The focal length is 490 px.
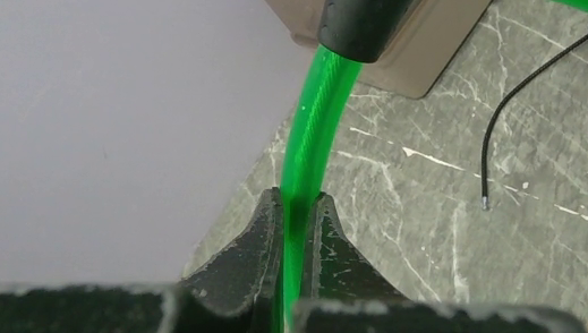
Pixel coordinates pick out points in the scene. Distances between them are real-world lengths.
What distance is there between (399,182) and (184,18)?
1.274 feet

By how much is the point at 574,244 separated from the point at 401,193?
0.688 ft

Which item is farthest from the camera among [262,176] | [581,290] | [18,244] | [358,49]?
[262,176]

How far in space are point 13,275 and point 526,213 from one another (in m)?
0.67

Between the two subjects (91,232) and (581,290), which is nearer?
(581,290)

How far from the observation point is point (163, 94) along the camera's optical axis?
73.3cm

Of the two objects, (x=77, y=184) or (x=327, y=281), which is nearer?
(x=327, y=281)

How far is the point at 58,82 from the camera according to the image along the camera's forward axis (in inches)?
25.84

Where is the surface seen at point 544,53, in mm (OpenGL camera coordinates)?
(295, 132, -550)

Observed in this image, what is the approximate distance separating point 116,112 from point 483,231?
0.51m

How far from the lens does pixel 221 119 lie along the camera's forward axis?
79.1 centimetres

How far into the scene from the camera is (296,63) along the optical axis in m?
0.83

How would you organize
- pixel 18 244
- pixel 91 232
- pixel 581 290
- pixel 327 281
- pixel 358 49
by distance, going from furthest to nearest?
1. pixel 91 232
2. pixel 18 244
3. pixel 581 290
4. pixel 358 49
5. pixel 327 281

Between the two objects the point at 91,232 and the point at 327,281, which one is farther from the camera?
the point at 91,232

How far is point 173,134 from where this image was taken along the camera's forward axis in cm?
76.0

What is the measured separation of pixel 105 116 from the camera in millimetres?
700

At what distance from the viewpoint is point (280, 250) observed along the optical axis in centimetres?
9.7

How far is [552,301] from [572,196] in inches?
4.06

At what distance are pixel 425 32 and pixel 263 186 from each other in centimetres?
35.4

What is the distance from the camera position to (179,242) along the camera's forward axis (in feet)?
2.69

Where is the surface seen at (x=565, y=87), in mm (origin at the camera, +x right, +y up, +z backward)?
(297, 86, -510)

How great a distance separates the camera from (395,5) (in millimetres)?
111

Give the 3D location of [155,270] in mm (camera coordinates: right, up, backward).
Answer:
(-221, -167, -812)
